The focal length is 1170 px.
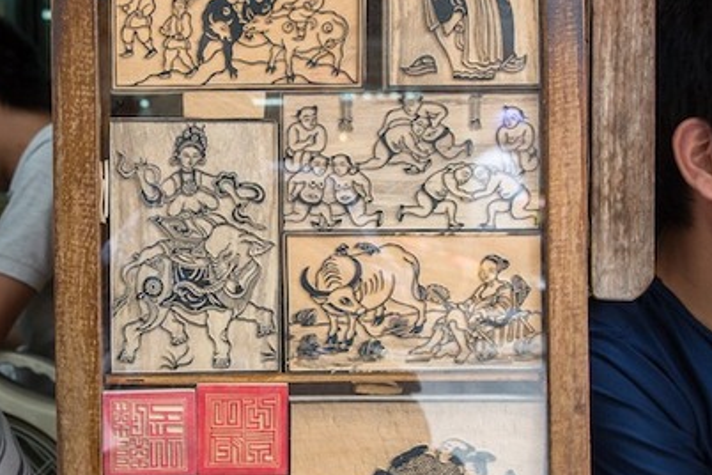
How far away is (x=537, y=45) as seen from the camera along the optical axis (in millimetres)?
1125

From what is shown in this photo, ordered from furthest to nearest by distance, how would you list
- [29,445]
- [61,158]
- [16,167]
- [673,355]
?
[16,167], [29,445], [673,355], [61,158]

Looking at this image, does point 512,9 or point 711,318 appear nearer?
point 512,9

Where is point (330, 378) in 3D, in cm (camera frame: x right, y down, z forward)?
(-2, 13, 111)

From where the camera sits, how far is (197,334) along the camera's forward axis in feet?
3.58

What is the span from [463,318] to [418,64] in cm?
24

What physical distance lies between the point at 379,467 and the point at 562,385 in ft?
0.61

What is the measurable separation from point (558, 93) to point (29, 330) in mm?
1893

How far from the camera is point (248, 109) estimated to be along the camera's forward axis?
3.60ft

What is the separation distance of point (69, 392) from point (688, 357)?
0.69 meters

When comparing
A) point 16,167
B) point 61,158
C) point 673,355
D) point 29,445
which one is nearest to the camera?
point 61,158

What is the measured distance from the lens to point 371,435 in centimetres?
111

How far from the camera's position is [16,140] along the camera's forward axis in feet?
8.77

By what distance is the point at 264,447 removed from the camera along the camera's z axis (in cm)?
110

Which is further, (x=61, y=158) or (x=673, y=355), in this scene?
(x=673, y=355)

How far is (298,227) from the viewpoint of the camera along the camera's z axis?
110 centimetres

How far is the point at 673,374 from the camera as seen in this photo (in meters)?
1.33

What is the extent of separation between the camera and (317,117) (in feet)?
3.63

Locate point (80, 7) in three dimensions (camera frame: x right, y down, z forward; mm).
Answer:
(-252, -209, 1061)

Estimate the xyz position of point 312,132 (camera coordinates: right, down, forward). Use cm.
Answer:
(-4, -10, 111)

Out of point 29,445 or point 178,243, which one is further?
point 29,445

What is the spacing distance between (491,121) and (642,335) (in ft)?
1.18

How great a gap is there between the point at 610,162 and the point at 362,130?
24 cm
